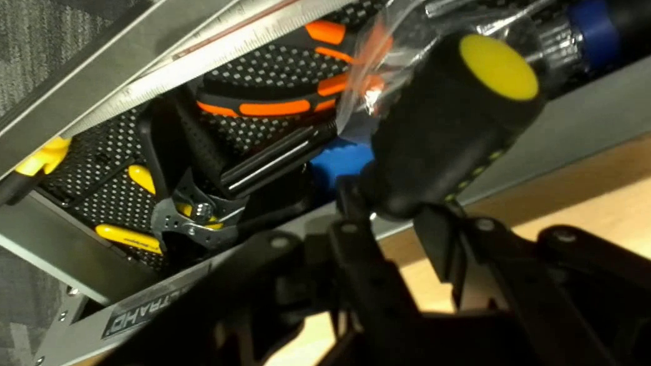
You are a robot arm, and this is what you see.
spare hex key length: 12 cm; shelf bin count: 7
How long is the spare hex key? The spare hex key is 12 cm long.
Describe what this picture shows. A black gripper is over an open metal drawer of hand tools, with a black, yellow-ended object by its fingers and a ruler across the drawer.
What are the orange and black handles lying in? They're lying in an open metal drawer with a black textured liner.
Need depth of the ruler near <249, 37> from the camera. 0.234 meters
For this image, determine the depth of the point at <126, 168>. 0.323 meters
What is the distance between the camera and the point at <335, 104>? 0.271 meters
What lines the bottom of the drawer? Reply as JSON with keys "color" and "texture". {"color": "black", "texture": "bumpy grid pattern"}
